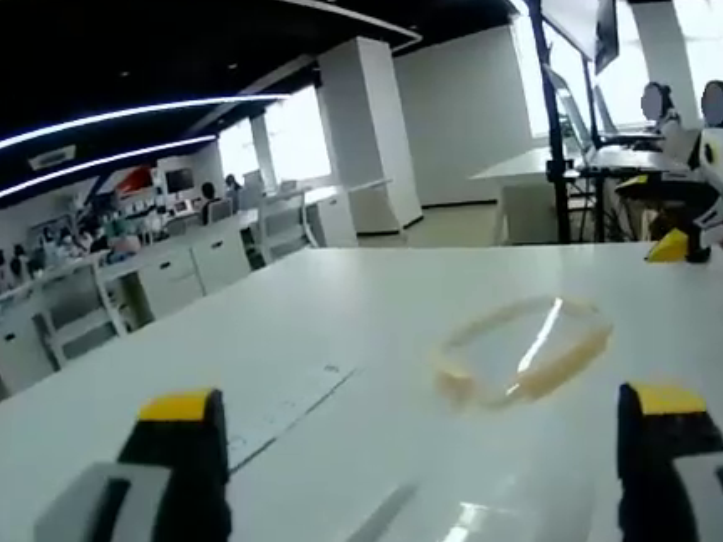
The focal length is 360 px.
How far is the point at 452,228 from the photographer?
3.89 meters

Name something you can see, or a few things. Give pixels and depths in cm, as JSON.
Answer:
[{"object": "glossy white worktop", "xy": [379, 315], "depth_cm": 58.0}]

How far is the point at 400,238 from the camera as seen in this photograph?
3.97 metres

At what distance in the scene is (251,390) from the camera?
1.444 ft

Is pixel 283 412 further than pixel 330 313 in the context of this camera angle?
No

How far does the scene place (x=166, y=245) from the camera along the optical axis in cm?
253.4

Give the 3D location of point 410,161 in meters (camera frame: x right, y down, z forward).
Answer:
(0.664, -1.511, 4.681)

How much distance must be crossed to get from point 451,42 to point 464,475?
5.30 m

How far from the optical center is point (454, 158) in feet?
15.44

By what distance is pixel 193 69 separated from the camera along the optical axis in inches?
139.12

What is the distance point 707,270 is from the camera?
0.36m

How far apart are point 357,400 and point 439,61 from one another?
517.6 cm

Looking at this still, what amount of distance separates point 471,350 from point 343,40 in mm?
4908

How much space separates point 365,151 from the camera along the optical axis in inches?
169.51

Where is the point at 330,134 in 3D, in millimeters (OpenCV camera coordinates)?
(-465, -1847, 4589)

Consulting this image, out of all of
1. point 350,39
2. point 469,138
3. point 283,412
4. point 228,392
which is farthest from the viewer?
point 469,138

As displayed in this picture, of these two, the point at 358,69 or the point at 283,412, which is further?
the point at 358,69

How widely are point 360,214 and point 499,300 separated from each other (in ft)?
12.70
